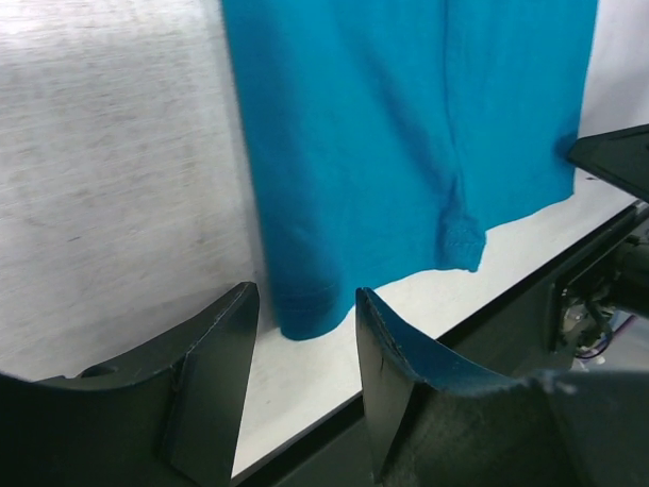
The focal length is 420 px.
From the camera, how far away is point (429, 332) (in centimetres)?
23.1

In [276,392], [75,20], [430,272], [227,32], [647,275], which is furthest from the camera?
[647,275]

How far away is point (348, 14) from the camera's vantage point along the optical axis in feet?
0.46

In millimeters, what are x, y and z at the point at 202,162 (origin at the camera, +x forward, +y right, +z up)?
(127, -37, 25)

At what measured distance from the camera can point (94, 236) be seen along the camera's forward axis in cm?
11.5

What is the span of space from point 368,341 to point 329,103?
0.08 metres

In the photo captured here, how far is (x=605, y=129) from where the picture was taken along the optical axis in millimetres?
286

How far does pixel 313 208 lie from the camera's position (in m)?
0.15

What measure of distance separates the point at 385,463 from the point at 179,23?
118 millimetres

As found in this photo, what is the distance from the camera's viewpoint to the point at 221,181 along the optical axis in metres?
0.13

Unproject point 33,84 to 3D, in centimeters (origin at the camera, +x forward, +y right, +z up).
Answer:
(9.7, -6.9, 3.8)

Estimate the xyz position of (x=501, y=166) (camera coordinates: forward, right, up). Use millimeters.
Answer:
(222, 94, 41)

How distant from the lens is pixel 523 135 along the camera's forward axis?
8.91 inches

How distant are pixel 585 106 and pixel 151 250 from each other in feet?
0.88

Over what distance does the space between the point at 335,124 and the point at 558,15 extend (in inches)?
5.92

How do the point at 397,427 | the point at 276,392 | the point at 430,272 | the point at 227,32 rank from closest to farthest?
1. the point at 397,427
2. the point at 227,32
3. the point at 276,392
4. the point at 430,272

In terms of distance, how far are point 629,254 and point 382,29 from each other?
31.7 cm

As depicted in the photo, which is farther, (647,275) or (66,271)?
(647,275)

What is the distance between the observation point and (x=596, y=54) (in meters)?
0.25

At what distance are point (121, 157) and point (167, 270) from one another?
3.7 centimetres

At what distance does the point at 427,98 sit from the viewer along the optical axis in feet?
0.57

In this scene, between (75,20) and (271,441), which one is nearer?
(75,20)
